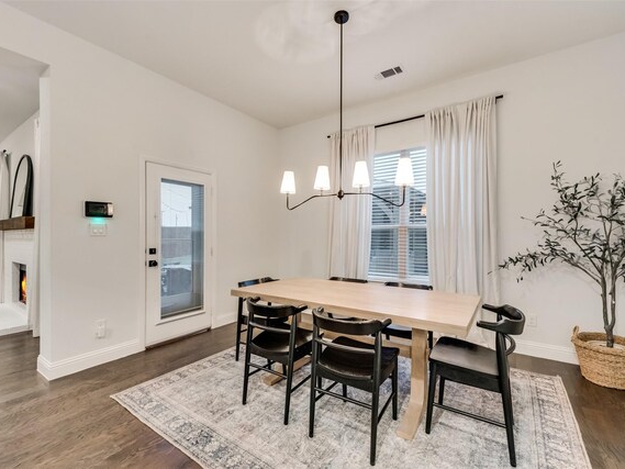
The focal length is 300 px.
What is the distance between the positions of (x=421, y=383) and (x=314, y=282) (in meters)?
1.36

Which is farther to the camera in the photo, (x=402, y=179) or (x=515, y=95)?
(x=515, y=95)

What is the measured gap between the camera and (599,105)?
270cm

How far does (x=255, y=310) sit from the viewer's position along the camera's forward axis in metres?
2.15

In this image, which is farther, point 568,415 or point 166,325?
point 166,325

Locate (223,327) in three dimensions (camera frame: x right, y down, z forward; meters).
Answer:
(-1.22, 1.29, 4.12)

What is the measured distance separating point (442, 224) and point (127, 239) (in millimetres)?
3483

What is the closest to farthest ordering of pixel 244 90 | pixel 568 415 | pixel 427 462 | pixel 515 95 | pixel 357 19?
pixel 427 462, pixel 568 415, pixel 357 19, pixel 515 95, pixel 244 90

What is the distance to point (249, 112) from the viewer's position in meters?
4.48

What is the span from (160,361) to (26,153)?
408cm

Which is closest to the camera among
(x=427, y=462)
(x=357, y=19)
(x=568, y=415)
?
(x=427, y=462)

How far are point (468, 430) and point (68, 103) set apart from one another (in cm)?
418

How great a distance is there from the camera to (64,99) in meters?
2.75

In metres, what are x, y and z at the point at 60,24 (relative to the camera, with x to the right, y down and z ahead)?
(-2.20, -1.84, 2.66)

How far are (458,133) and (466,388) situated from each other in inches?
104

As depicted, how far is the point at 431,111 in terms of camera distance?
353 centimetres

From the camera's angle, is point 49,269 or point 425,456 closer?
point 425,456

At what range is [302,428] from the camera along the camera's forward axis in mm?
1963

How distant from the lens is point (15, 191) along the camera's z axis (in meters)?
4.84

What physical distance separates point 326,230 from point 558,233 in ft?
9.03

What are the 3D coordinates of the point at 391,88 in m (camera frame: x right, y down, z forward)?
(0.99, -1.81, 3.65)

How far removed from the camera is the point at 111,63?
3069 mm

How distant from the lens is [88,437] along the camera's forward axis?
75.9 inches
